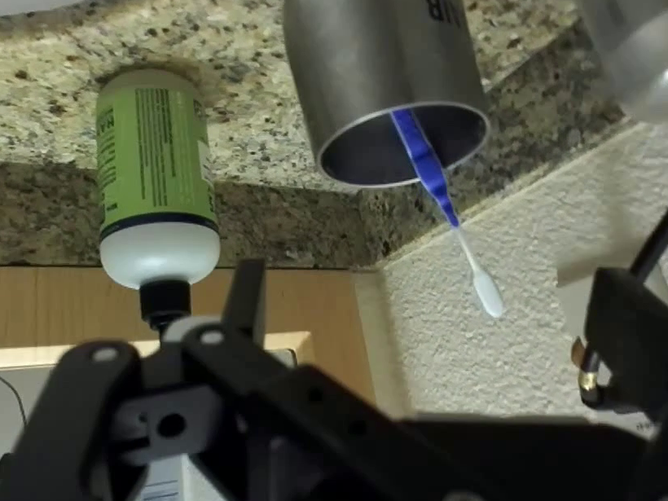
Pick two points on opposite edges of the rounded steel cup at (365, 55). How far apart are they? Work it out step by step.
Physical size ≈ 8.4 cm
Opposite edges: (293, 74), (468, 30)
Apparent size = √((468 - 293)² + (74 - 30)²) = 180 px
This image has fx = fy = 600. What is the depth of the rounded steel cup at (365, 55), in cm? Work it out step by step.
Distance = focal length · physical size / apparent size = 600 · 8.4 / 180 = 28.0 cm
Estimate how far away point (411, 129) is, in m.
0.29
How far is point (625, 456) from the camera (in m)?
0.09
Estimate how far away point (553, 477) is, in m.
0.09
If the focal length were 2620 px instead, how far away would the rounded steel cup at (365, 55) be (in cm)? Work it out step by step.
Distance = focal length · physical size / apparent size = 2620 · 8.4 / 180 = 122.3 cm
